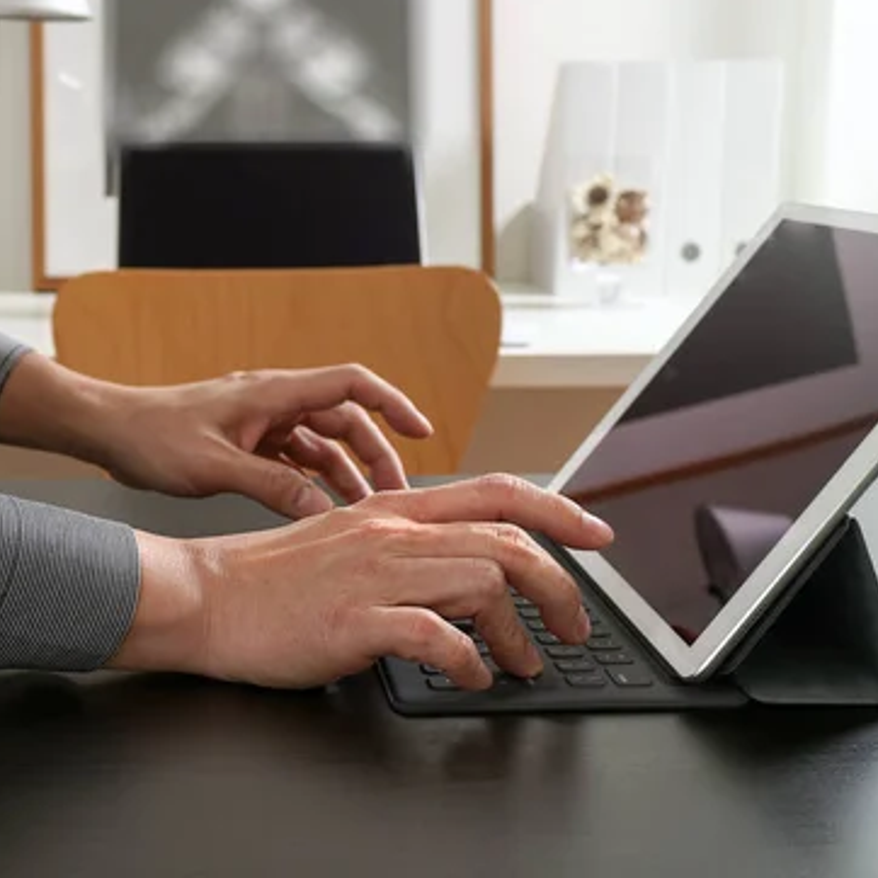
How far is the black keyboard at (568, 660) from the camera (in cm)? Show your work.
Endpoints: (417, 669), (647, 665)
Actual size: about 9.0 cm
Size in pixels = sqrt((647 - 417)^2 + (669 - 665)^2) = 230 px
Focal length: about 1690 px
Distance from the camera = focal length * actual size / size in pixels = 1690 * 9.0 / 230 = 66.1 cm
